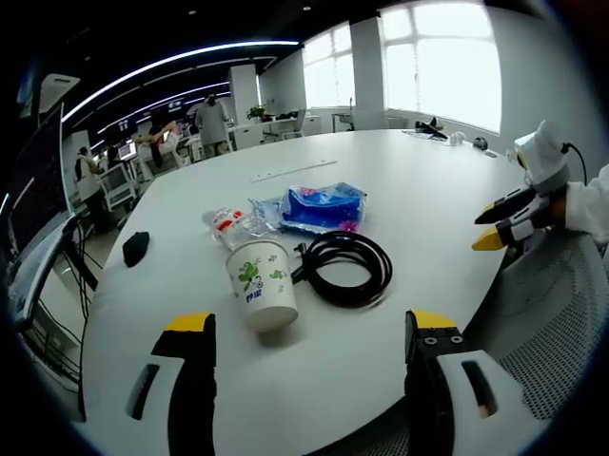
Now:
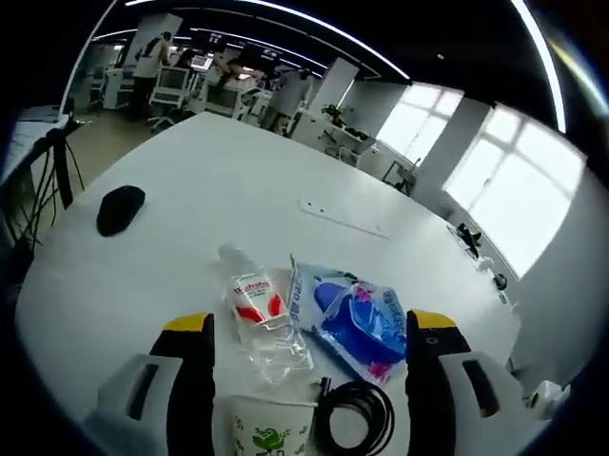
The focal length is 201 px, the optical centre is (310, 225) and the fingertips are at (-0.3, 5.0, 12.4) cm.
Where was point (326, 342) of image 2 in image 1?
[293, 227]
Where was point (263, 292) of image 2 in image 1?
[229, 212]
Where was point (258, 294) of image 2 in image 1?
[227, 214]
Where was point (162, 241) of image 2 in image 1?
[171, 244]
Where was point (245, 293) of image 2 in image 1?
[219, 218]
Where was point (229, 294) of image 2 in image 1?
[214, 231]
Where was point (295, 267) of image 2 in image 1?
[254, 203]
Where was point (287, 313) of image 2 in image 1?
[247, 214]
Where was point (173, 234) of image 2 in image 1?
[176, 238]
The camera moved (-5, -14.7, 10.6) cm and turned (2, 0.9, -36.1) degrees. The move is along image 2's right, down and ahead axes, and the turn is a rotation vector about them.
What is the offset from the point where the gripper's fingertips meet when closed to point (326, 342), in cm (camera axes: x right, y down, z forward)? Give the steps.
Same point in image 1: (293, 227)
Lens distortion: too large to triangulate
Depth: about 21.3 cm
Right of the camera: about 2.0 cm
Down from the camera: about 14.1 cm
Offset = (right, down, depth) - fingertips = (2.0, 14.1, 21.3) - (-0.3, 5.0, 12.4) = (2.3, 9.1, 8.9) cm
Would the fingertips close on that exact spot? no
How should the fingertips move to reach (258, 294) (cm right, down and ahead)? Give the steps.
Same point in image 1: (227, 214)
Lens distortion: too large to triangulate
Depth: about 18.0 cm
Right of the camera: about -5.0 cm
Down from the camera: about 6.6 cm
Offset = (right, down, depth) - fingertips = (-5.0, 6.6, 18.0) - (-0.3, 5.0, 12.4) = (-4.7, 1.6, 5.6) cm
Would the fingertips close on that exact spot? no
